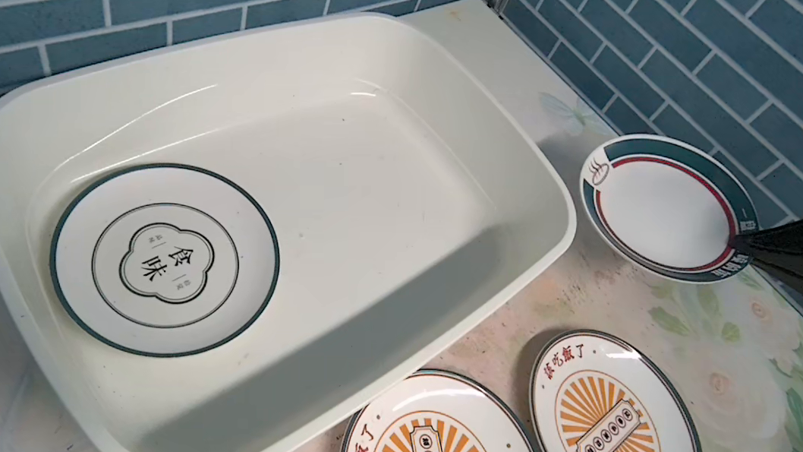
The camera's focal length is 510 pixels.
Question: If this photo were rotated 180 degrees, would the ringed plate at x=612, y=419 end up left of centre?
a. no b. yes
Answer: b

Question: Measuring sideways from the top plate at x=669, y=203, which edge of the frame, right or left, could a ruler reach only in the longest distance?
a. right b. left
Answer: b

